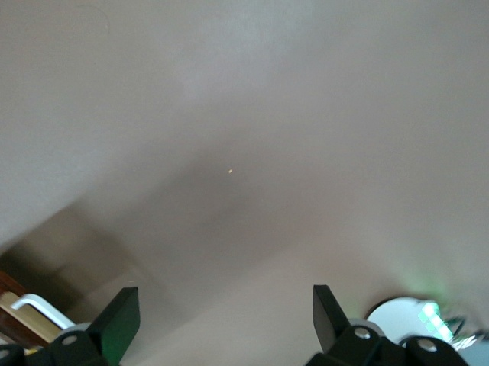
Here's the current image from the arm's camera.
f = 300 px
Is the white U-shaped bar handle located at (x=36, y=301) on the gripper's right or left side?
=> left
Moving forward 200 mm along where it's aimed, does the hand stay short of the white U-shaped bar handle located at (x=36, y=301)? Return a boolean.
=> true
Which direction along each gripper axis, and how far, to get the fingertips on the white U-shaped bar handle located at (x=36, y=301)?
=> left: 305 mm, down: 150 mm, forward: 267 mm
